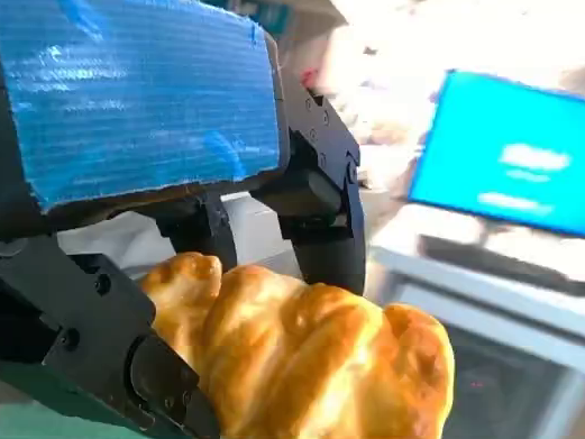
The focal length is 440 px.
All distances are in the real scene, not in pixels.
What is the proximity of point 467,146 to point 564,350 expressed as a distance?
0.549 meters

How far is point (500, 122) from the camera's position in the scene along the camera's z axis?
115.8cm

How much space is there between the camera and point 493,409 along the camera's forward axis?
0.999 metres

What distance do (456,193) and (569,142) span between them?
30.3 centimetres

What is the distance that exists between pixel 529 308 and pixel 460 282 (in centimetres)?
14.5

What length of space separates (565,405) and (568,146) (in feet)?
2.146

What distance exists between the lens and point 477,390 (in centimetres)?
102.9

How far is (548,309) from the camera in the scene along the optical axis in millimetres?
906

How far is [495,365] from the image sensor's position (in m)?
0.997

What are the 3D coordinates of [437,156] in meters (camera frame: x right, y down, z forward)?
(0.388, -0.168, 1.199)

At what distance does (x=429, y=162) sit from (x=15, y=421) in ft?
3.588

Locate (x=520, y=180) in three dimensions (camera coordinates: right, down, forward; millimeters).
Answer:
(610, -105, 1196)

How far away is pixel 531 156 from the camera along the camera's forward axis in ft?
3.859

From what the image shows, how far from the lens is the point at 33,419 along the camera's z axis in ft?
1.202

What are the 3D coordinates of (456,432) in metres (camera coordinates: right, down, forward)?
(0.405, 0.527, 1.067)

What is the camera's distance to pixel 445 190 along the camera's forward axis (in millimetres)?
1225

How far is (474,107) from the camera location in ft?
3.764

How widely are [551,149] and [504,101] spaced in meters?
0.183
